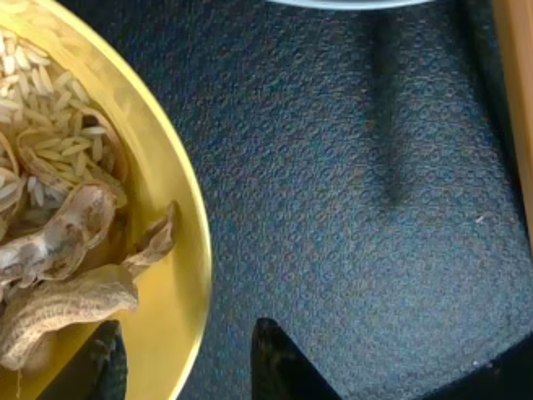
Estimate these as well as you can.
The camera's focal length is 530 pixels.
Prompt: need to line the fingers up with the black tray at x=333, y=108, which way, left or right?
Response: Looks like right.

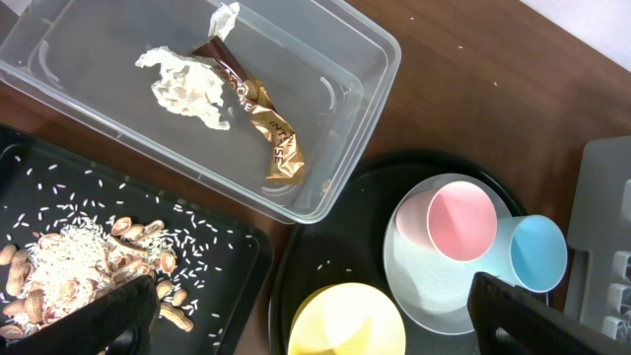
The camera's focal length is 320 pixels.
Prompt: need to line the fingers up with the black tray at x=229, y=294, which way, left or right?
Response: Looks like left.

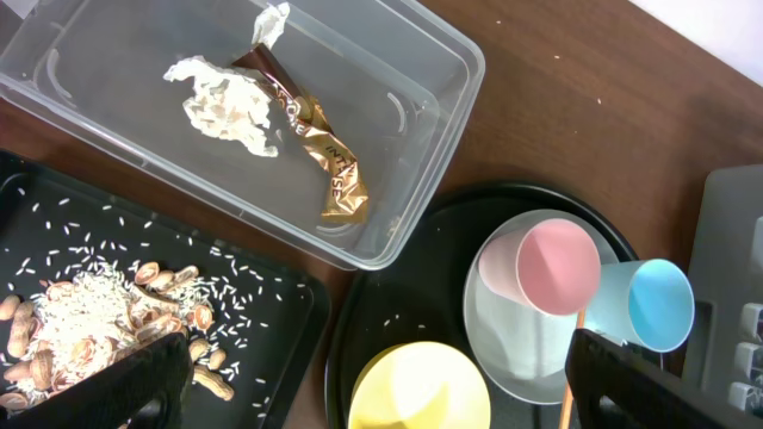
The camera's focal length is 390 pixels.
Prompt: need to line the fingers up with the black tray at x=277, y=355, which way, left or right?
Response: Looks like left.

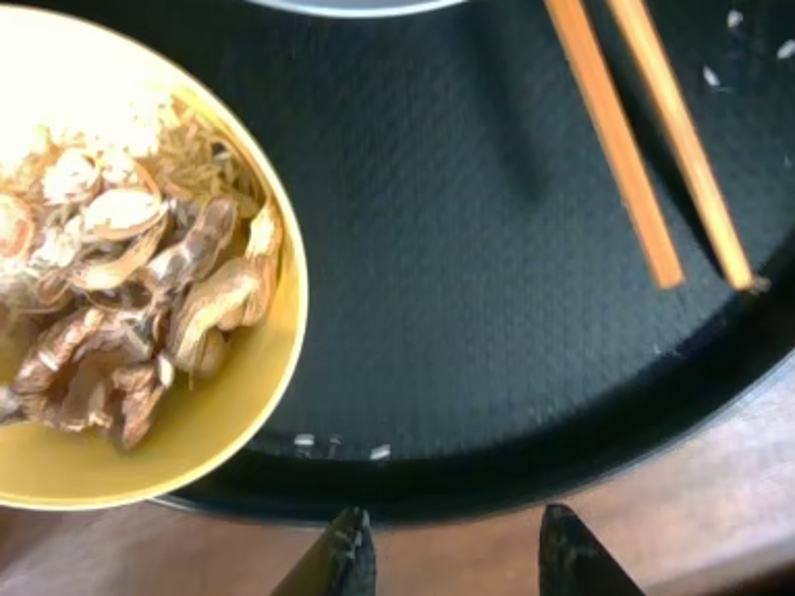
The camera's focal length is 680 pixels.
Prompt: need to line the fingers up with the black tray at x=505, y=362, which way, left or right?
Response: Looks like right.

